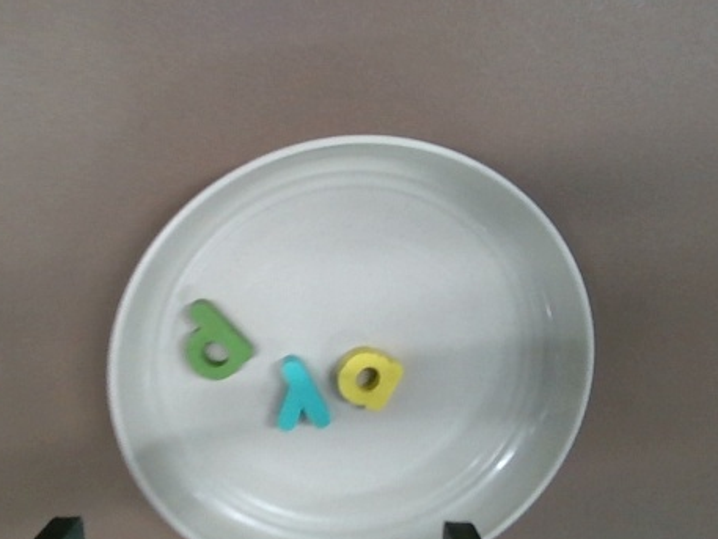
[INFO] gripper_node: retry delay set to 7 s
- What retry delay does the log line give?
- 7 s
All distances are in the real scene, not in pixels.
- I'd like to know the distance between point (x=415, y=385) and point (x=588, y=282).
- 9.0 cm.
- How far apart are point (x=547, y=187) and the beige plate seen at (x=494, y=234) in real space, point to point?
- 3.4 cm.
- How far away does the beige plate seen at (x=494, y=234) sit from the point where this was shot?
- 25.5 cm.
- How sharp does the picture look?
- The picture is a little soft and grainy, without crisp fine detail.
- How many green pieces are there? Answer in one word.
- One
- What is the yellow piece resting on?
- a round plate
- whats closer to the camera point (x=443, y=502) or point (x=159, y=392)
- Point (x=159, y=392).
